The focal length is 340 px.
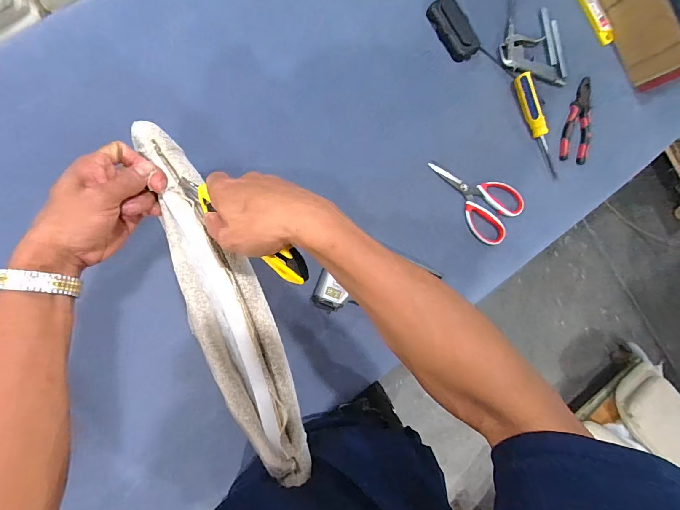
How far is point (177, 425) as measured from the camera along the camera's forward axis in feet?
1.829

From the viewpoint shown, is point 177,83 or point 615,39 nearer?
point 177,83

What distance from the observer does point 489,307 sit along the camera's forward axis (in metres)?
1.614

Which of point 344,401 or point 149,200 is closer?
point 149,200

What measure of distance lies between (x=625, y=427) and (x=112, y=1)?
1924 mm

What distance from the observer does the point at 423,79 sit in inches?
23.86

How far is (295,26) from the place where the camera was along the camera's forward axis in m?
0.557

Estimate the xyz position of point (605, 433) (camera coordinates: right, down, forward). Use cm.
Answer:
(104.0, 69.7, 132.9)

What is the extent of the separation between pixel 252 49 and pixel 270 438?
1.828ft

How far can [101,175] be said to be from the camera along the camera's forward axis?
310 mm

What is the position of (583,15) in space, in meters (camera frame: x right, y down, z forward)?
(0.450, -0.442, 0.627)

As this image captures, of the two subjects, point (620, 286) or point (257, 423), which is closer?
point (257, 423)

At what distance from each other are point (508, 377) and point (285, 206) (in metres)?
0.203

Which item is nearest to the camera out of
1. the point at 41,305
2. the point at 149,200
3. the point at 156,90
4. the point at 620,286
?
the point at 41,305

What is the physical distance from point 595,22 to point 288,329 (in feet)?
2.641

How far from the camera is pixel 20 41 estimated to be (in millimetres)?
504

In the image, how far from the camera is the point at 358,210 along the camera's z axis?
579 mm

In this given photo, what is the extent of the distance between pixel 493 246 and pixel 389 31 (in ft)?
1.384

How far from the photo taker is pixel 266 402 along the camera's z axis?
0.359 meters

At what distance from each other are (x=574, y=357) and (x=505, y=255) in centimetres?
113.7

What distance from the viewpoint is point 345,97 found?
1.884ft

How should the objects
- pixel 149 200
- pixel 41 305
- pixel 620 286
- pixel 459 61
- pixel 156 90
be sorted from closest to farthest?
pixel 41 305, pixel 149 200, pixel 156 90, pixel 459 61, pixel 620 286

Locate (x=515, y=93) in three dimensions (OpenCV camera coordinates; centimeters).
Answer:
(31.7, -29.2, 61.3)
